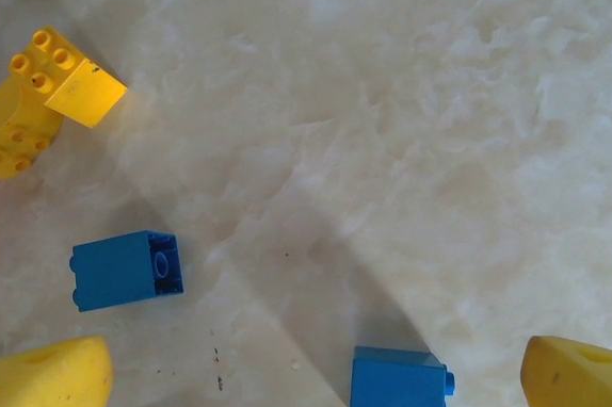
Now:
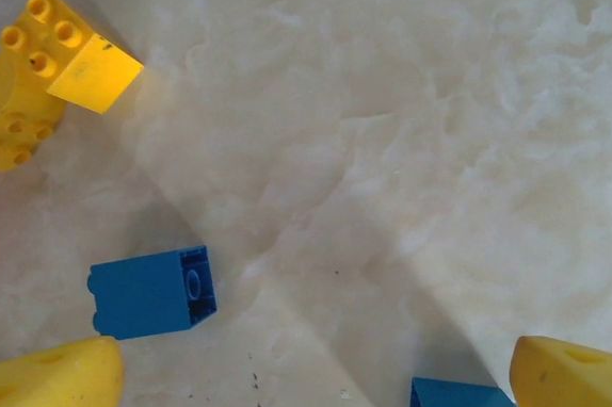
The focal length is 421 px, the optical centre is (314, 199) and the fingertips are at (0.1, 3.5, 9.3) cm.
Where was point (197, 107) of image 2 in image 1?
[171, 121]
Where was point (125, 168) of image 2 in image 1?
[109, 172]
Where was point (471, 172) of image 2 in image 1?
[400, 164]
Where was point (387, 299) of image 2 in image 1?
[331, 277]
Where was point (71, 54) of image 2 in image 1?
[66, 75]
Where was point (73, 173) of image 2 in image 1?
[65, 178]
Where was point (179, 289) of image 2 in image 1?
[146, 264]
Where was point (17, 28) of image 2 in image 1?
[23, 55]
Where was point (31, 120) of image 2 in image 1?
[31, 133]
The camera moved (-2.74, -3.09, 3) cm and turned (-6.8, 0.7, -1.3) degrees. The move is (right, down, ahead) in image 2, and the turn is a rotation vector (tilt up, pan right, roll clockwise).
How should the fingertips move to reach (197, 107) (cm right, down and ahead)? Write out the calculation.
In image 1: (171, 121)
Lens distortion: small
With the camera's turn undone = (171, 121) rotated by (6.8, -0.7, 1.3) degrees = (163, 64)
Disparity in y = 64 - 107 = -43 px
Pixels from centre = 64 - 199 = -135 px
Depth = (focal length * move down - pixels from centre * move ahead) / disparity = (421 * (-3.09) - (-135) * 3) / (-43) = (-1300.89 - (-405)) / (-43) = -895.89 / (-43) = 20.8 cm
Right of the camera = (x - centre x) * depth / focal length = (197 - 314) * 20.8 / 421 = -5.8 cm
Down from the camera = (y - centre y) * depth / focal length = (107 - 199) * 20.8 / 421 = -4.5 cm
Offset = (right, down, depth) - fingertips = (-5.8, -4.5, 20.8) - (0.1, 3.5, 9.3) = (-5.9, -8.0, 11.5) cm
Between the fingers? no
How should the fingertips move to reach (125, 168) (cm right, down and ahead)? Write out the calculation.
In image 1: (109, 172)
Lens distortion: small
With the camera's turn undone = (109, 172) rotated by (6.8, -0.7, 1.3) degrees = (101, 116)
Disparity in y = 116 - 168 = -52 px
Pixels from centre = 116 - 199 = -83 px
Depth = (focal length * move down - pixels from centre * move ahead) / disparity = (421 * (-3.09) - (-83) * 3) / (-52) = (-1300.89 - (-249)) / (-52) = -1051.89 / (-52) = 20.2 cm
Right of the camera = (x - centre x) * depth / focal length = (125 - 314) * 20.2 / 421 = -9.1 cm
Down from the camera = (y - centre y) * depth / focal length = (168 - 199) * 20.2 / 421 = -1.5 cm
Offset = (right, down, depth) - fingertips = (-9.1, -1.5, 20.2) - (0.1, 3.5, 9.3) = (-9.2, -5.0, 10.9) cm
Between the fingers? no
